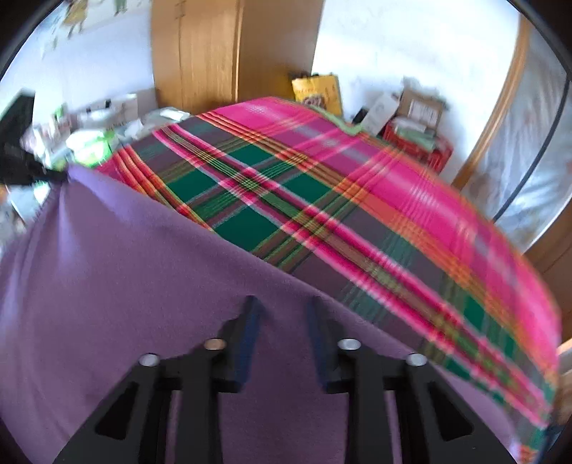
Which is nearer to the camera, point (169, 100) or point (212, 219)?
point (212, 219)

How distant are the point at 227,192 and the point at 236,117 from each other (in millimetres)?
182

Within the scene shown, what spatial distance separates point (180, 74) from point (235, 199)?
114.1cm

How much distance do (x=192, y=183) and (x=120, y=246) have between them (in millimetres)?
93

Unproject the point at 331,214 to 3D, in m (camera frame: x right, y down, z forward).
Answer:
(0.040, -0.027, 0.188)

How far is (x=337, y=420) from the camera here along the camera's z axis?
85mm

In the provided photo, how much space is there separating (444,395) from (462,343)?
0.13 meters

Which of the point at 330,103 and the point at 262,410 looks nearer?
the point at 262,410

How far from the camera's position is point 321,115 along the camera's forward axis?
0.32 meters

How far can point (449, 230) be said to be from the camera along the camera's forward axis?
20.2 centimetres

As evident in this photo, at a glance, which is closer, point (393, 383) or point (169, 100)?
point (393, 383)

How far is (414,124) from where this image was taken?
2.362 ft

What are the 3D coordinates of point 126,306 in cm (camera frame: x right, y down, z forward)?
(-9.7, 3.7, 10.6)

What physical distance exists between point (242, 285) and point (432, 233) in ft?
0.64

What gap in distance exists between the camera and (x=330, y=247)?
16.7 centimetres

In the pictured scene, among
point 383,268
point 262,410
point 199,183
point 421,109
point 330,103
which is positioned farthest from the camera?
point 330,103

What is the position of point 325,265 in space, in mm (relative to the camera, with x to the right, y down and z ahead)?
(28, 15, 157)

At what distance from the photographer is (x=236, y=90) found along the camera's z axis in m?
0.72

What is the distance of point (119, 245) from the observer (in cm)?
12.8

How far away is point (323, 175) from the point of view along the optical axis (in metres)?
0.22

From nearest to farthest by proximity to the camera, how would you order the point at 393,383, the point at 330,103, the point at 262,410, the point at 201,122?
the point at 393,383 → the point at 262,410 → the point at 201,122 → the point at 330,103

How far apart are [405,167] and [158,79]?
4.841 ft

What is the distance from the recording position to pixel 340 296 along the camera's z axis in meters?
0.14
